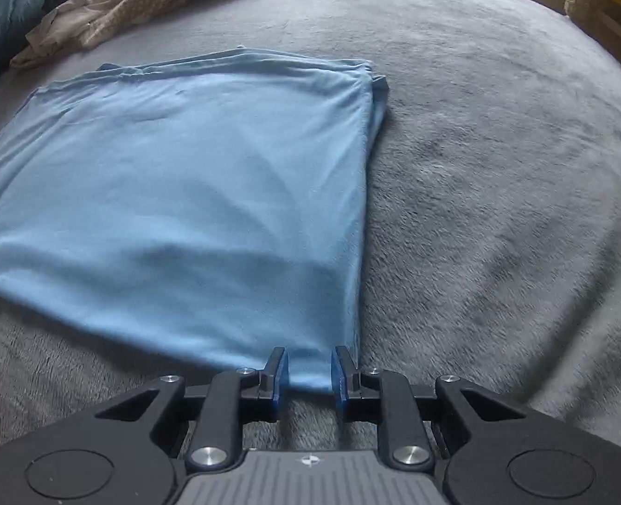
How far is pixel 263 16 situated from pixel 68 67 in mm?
320

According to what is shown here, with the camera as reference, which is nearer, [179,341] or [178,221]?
[179,341]

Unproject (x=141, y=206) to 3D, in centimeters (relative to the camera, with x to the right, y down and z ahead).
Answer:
(-11.5, -3.3, 21.5)

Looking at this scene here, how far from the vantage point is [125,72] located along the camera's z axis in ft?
1.070

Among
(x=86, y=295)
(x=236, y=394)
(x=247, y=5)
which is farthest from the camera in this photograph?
(x=247, y=5)

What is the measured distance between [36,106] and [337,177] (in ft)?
1.374

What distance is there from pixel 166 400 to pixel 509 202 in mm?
235

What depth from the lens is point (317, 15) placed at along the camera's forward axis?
407 millimetres

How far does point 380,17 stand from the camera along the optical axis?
404mm

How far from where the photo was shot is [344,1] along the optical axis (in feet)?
1.490

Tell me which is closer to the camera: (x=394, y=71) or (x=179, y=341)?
(x=179, y=341)

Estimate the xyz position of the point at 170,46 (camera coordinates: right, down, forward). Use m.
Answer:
(-0.180, -0.271, 0.368)

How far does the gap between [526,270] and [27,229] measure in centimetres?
36.6

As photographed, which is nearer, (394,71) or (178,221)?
(178,221)

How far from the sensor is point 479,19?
1.453 feet

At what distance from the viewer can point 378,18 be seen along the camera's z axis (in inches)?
15.82

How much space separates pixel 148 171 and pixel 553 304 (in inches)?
11.34

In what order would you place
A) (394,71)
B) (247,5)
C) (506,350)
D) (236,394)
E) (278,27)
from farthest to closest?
(247,5) → (278,27) → (394,71) → (506,350) → (236,394)

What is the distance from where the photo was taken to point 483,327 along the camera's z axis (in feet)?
0.545

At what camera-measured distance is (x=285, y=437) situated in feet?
0.469

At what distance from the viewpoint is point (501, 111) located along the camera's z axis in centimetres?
27.6

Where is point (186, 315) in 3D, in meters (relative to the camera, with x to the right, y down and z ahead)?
(-0.066, 0.033, 0.175)

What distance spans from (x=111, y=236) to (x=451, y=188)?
23.1 centimetres
